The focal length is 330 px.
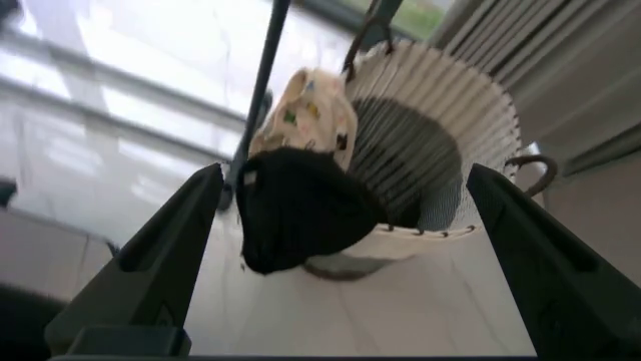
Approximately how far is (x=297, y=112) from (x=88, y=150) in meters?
0.665

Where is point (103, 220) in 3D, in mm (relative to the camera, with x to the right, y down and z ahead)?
(-525, 101, 786)

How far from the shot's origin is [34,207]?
29.56 inches

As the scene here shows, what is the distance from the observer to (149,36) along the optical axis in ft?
3.484

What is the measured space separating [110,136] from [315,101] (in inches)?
26.65

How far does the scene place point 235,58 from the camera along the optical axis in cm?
112.8

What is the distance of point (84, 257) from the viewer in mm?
490

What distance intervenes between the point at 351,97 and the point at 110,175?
2.126ft

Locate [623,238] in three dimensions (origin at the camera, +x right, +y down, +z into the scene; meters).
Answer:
(1.022, 0.200, 1.074)

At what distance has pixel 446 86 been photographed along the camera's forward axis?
0.821 metres

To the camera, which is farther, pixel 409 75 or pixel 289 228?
pixel 409 75

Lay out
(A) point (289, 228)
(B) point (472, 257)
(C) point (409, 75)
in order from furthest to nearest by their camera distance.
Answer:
(B) point (472, 257) → (C) point (409, 75) → (A) point (289, 228)

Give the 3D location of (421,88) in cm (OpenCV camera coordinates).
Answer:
(26.1, -22.9, 82.7)

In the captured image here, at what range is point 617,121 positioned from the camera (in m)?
1.143

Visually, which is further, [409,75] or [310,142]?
[409,75]

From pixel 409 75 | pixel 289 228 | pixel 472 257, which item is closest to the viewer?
pixel 289 228

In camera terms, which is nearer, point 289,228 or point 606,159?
point 289,228

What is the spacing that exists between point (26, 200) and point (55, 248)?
39.9 centimetres

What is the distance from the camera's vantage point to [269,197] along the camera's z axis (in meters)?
0.460

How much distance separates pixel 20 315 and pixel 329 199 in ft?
1.489

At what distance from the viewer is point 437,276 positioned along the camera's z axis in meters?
1.039

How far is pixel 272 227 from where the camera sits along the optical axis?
18.74 inches

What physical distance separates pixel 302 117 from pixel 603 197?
1.273 metres
